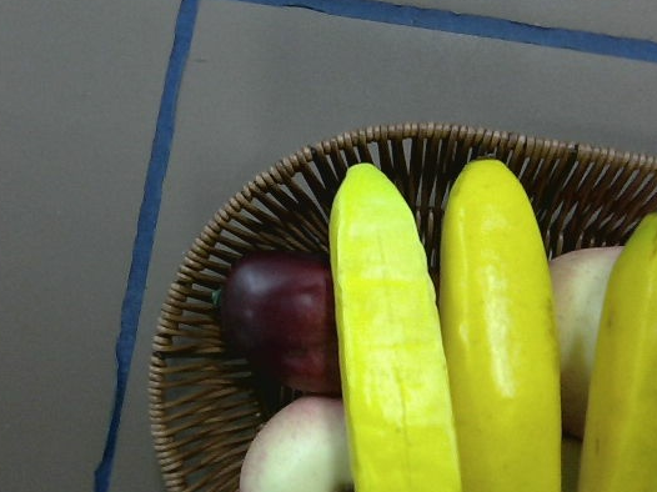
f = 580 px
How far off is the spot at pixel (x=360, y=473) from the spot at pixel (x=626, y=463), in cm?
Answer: 7.7
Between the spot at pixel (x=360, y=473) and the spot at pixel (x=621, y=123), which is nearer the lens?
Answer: spot at pixel (x=360, y=473)
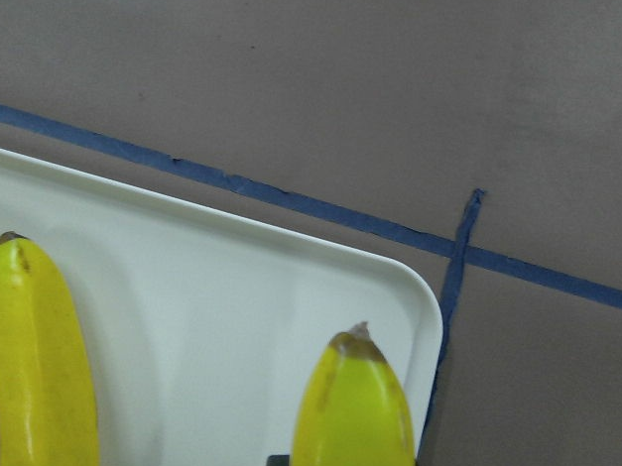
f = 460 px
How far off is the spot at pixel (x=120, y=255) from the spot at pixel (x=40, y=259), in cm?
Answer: 3.8
